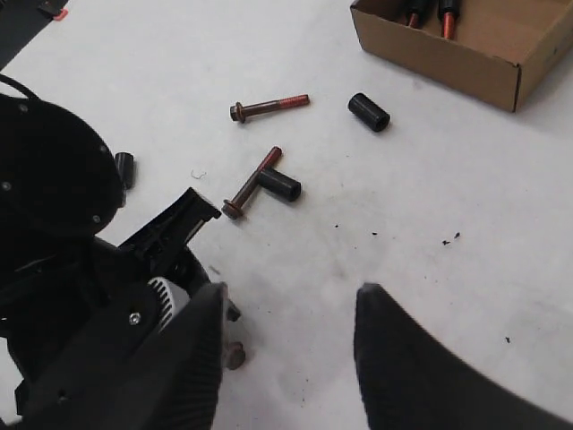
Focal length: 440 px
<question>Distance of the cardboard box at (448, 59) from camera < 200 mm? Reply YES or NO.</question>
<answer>NO.</answer>
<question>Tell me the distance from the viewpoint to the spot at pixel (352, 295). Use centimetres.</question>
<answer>Approx. 31.1 cm.</answer>
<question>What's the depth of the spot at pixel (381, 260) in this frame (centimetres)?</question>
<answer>Approx. 31.5 cm.</answer>
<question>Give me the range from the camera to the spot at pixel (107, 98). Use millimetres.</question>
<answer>Approx. 502 mm.</answer>
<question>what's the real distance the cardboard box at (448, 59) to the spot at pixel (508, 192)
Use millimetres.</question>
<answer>Approx. 108 mm.</answer>
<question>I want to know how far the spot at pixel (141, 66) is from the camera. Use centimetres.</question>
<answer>Approx. 50.8 cm.</answer>
